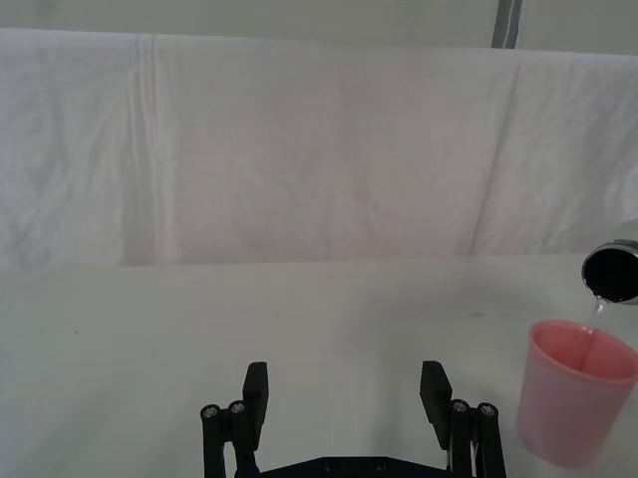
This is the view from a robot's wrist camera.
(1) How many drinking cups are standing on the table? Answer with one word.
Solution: One
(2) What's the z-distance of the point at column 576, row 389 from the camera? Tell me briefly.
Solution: Estimated at 256 millimetres.
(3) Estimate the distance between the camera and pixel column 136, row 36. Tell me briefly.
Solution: 480 millimetres.
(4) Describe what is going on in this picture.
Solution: A clear liquid is being poured from a container with a dark opening into a pink cup at the right side of a white surface. Two black gripper fingers reach in from the bottom edge. A pale cloth hangs across the background.
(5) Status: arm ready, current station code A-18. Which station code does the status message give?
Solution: Station code A-18
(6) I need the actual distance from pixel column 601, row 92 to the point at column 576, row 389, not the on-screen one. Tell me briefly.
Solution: Roughly 521 millimetres.
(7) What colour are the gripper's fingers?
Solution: The gripper's fingers are black.
